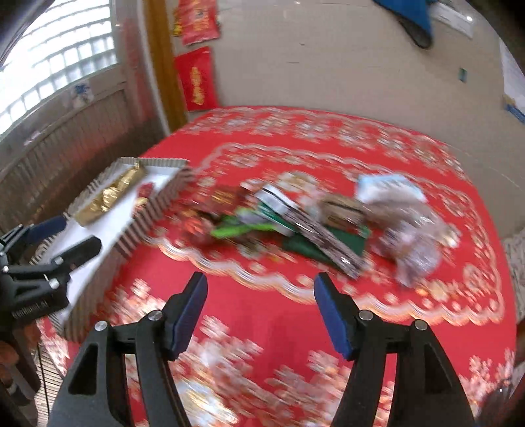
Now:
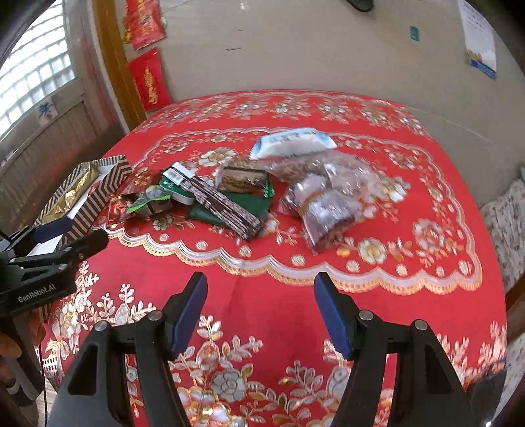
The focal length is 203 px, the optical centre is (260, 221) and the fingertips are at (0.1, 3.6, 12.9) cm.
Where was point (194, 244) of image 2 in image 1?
[297, 280]
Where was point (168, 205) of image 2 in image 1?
[265, 234]
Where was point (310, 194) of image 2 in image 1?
[409, 243]
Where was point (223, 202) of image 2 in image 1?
[330, 239]
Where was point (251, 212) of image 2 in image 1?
[355, 252]
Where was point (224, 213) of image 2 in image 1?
[331, 250]
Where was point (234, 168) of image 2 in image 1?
[336, 204]
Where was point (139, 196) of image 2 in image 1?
[226, 217]
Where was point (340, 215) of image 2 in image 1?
[430, 264]
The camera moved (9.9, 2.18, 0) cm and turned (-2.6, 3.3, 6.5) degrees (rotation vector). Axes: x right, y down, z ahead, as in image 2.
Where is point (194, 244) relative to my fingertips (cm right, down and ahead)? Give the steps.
Same point in image 1: (297, 280)
Lens distortion: small
Without the rotation = (297, 280) rotated by (2.6, -3.3, -6.5) degrees = (290, 266)
Shift in x = 290 - 194 = 96 px
Pixels from centre = 290 - 260 = 30 px
Depth = (focal length * move right - pixels from centre * move ahead) / shift = (203 * 9.9 - 30 * 0) / 96 = (2009.7 - 0) / 96 = 2009.7 / 96 = 20.9 cm
Right of the camera ~ -7.1 cm
Down from the camera ~ 2.5 cm
Offset = (right, down, depth) - fingertips = (-7.1, 2.5, 20.9) - (0.1, 3.6, 12.9) = (-7.2, -1.1, 8.0) cm
Between the fingers? no
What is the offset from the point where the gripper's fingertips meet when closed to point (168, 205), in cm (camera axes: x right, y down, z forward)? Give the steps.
Same point in image 1: (265, 234)
Lens distortion: too large to triangulate
Depth by eye ~ 21.6 cm
Right of the camera ~ -10.6 cm
Down from the camera ~ -1.8 cm
Offset = (right, down, depth) - fingertips = (-10.6, -1.8, 21.6) - (0.1, 3.6, 12.9) = (-10.7, -5.4, 8.7) cm
Between the fingers? no
